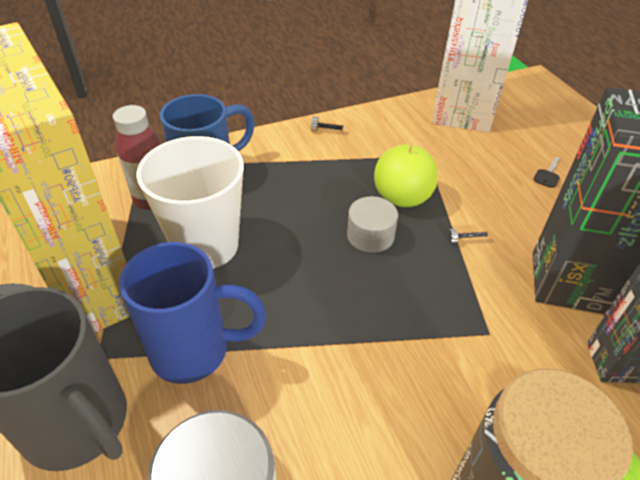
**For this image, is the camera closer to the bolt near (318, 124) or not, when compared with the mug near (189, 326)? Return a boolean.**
false

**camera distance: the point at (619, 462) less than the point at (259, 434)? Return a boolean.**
true

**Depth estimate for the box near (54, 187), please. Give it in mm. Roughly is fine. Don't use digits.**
three hundred seventy millimetres

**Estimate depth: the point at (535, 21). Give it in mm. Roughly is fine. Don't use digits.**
two thousand eight hundred forty-two millimetres

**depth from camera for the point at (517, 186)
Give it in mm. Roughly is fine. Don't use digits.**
six hundred twenty-six millimetres

